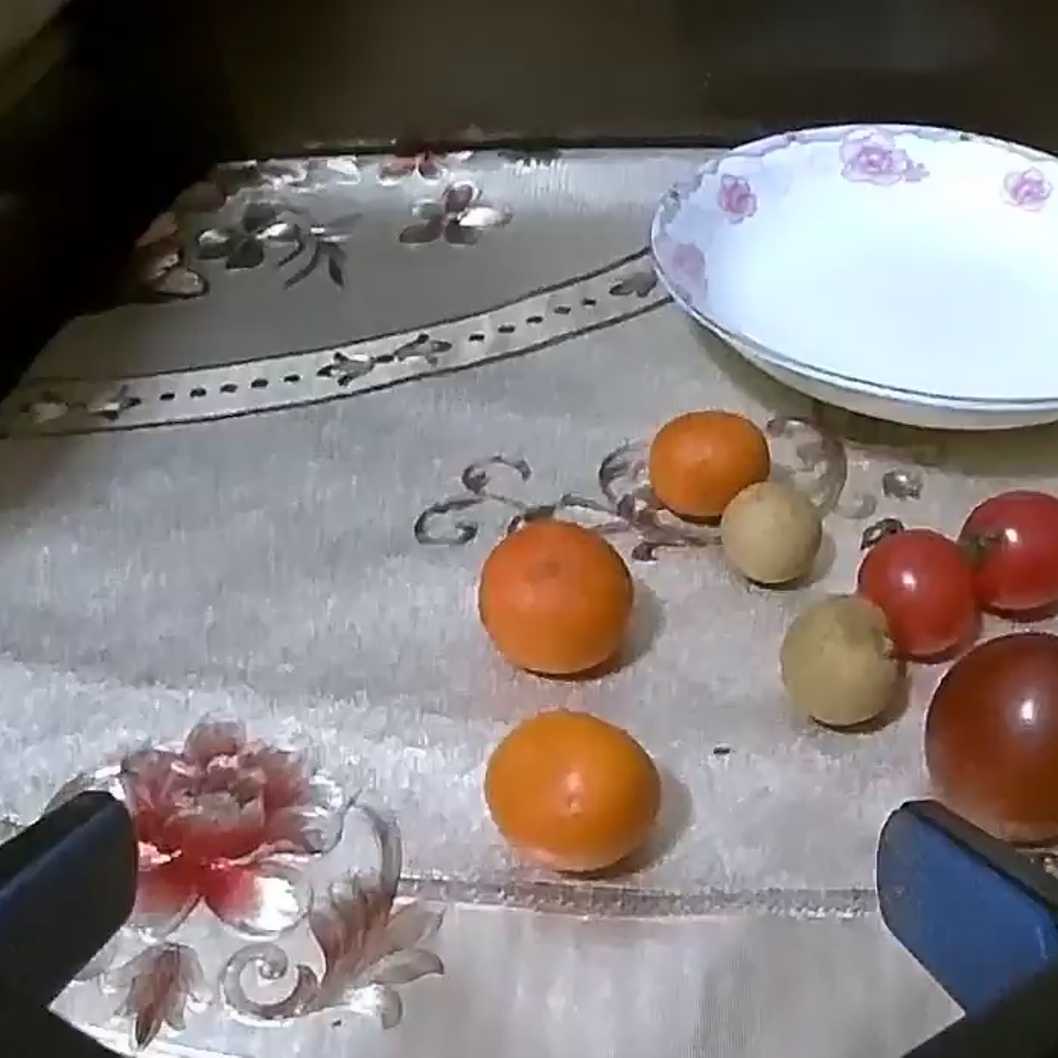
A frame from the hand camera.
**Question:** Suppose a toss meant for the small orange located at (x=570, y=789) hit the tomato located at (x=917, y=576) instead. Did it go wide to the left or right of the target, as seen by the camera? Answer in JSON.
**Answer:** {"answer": "right"}

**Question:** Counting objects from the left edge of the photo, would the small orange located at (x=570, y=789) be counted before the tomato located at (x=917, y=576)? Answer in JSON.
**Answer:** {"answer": "yes"}

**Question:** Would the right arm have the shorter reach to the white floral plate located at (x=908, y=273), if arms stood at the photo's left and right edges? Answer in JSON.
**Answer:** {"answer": "yes"}

